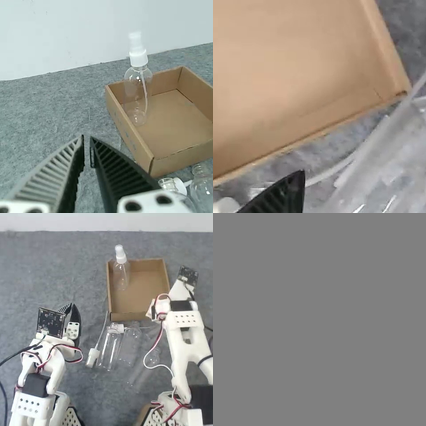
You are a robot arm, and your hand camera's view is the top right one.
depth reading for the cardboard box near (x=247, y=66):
203 mm
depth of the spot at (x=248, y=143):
205 mm
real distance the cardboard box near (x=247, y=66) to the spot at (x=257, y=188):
75 mm
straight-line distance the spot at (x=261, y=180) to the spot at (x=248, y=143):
25 mm
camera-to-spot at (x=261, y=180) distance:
199 mm
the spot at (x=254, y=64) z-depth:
202 mm
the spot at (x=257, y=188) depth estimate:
199 mm
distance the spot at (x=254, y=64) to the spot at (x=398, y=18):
88 mm
